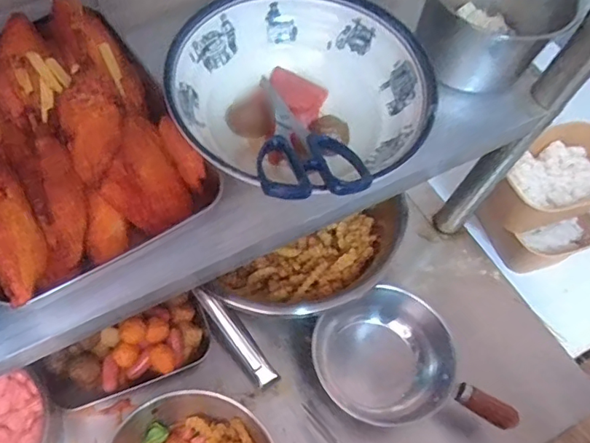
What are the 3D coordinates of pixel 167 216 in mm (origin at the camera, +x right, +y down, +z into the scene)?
(-103, -4, 405)

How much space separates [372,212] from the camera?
709 millimetres

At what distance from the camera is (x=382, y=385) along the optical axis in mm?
638

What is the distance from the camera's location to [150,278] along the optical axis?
1.387 feet

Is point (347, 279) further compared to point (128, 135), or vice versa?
point (347, 279)

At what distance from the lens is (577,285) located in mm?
817

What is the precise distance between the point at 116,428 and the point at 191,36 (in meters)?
0.417

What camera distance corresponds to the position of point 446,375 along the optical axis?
1.987 ft

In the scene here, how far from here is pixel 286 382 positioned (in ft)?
2.011

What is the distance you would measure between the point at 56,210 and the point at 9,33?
6.48 inches

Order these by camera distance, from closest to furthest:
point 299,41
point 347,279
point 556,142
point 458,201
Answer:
point 299,41, point 347,279, point 458,201, point 556,142

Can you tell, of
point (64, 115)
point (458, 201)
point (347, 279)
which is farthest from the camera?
point (458, 201)

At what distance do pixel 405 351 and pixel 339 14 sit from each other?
39.5 centimetres

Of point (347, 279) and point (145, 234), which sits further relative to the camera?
point (347, 279)

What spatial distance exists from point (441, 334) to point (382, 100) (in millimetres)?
295

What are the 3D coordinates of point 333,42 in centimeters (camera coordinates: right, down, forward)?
(3.1, -15.6, 48.8)

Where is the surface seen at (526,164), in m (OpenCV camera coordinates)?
(0.308, -0.073, 0.763)

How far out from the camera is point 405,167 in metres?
0.586

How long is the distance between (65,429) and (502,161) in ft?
1.929

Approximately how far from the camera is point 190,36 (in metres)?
0.437

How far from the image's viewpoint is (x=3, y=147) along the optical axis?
370mm

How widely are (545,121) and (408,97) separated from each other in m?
0.188

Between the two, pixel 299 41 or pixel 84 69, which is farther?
pixel 299 41
